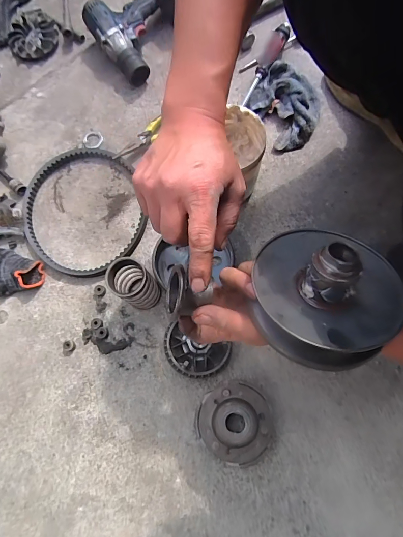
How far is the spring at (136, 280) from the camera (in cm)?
52.7
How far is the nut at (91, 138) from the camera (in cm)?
66.5
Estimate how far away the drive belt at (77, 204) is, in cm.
61.6
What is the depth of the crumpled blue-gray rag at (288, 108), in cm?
63.3
